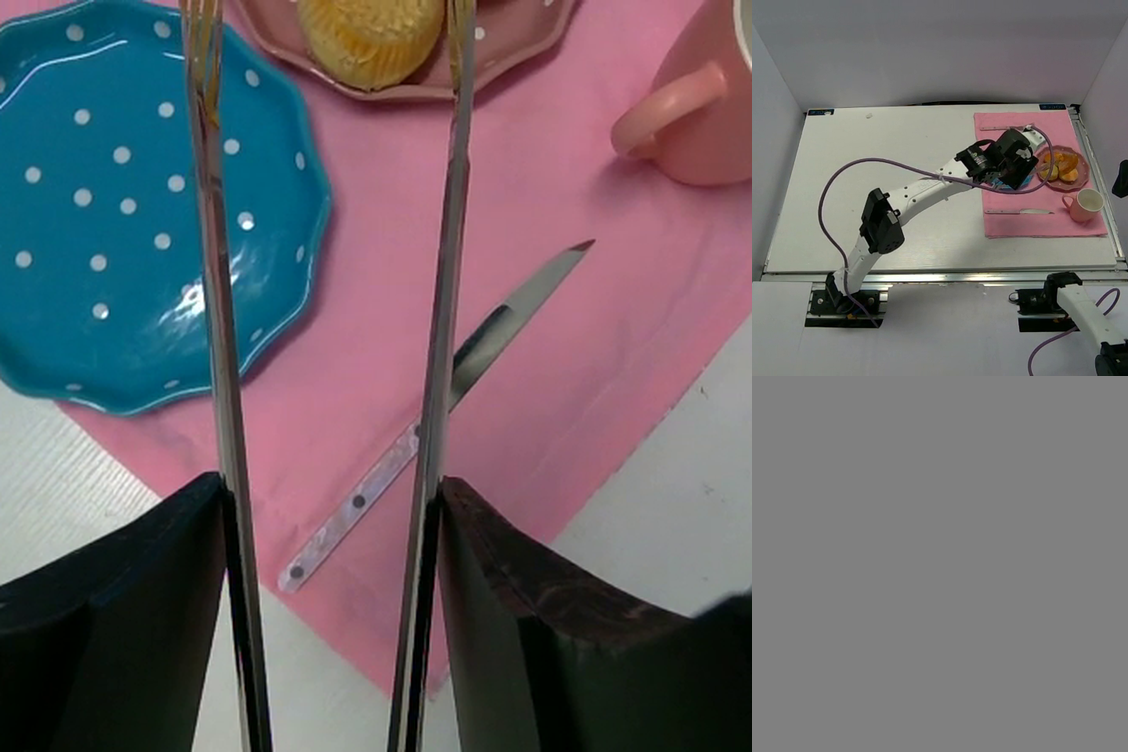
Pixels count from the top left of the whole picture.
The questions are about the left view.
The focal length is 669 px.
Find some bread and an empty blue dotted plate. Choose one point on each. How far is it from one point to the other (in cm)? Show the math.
Bread: pixel (369, 38), depth ≈ 28.9 cm
Empty blue dotted plate: pixel (81, 204), depth ≈ 32.4 cm
Difference across the image ≈ 15.4 cm
Depth difference = 32.4 − 28.9 = 3.5 cm
Distance = √(difference across the image² + depth difference²) = √(15.4² + 3.5²) = 15.8 cm
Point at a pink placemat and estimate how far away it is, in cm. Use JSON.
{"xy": [640, 289], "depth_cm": 33.8}
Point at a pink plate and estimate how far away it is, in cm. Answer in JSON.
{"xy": [525, 48], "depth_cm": 31.9}
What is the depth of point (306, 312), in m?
0.33
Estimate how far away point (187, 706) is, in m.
0.11
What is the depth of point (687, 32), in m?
0.27
